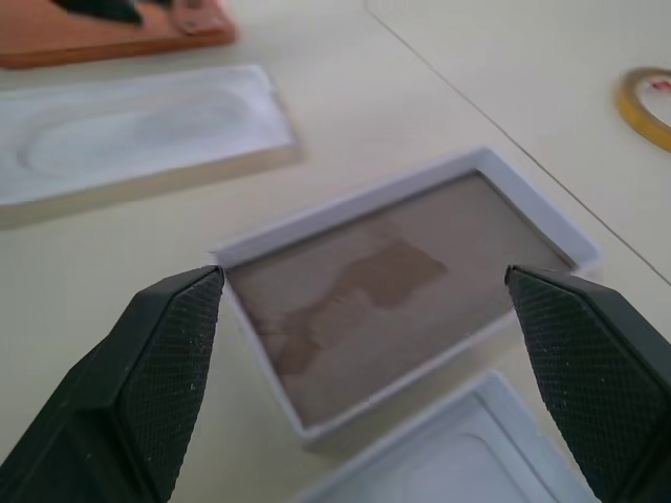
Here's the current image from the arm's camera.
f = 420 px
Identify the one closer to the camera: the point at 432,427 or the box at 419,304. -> point at 432,427
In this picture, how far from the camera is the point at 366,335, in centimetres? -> 19.6
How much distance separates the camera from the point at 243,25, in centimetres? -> 35.7
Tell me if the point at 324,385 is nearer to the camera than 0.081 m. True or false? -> false
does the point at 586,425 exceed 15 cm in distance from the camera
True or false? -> false
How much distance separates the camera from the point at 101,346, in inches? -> 2.5
